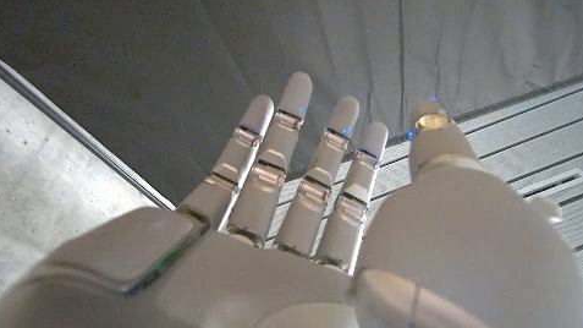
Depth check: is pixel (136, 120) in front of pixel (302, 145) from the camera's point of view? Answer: yes
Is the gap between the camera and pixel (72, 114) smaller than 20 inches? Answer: no
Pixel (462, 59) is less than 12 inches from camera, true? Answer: no
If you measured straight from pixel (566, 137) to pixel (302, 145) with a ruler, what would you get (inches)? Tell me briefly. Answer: About 73.9 inches, straight-line.
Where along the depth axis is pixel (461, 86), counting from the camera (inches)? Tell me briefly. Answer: About 29.5 inches.
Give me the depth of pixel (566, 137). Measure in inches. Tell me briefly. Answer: About 62.7 inches.
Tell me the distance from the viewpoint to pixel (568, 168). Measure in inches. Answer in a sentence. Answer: The camera is 59.1 inches from pixel (568, 168).
